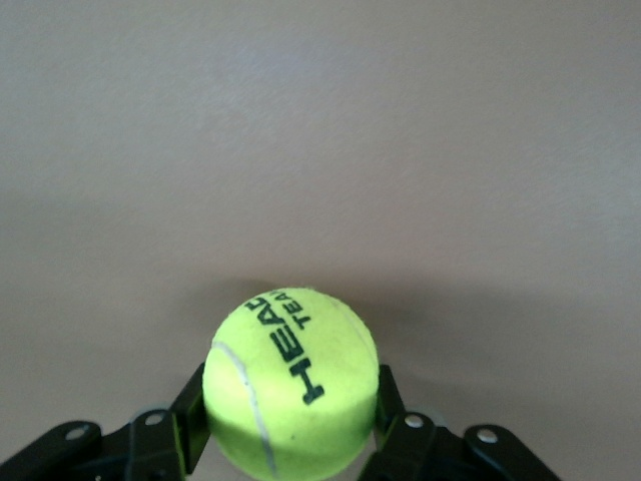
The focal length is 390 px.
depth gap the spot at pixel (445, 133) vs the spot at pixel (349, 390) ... 4.2 centimeters
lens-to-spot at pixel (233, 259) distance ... 16.9 centimeters
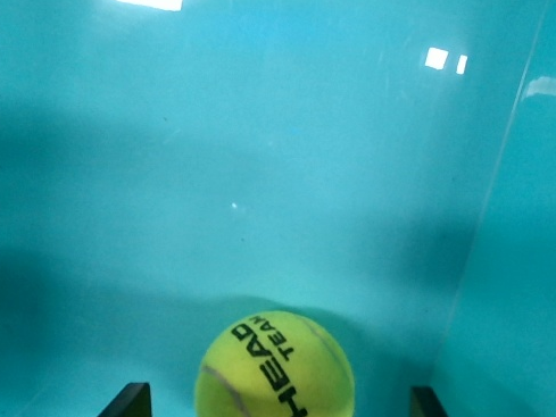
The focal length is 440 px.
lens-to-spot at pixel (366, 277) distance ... 20.1 centimeters
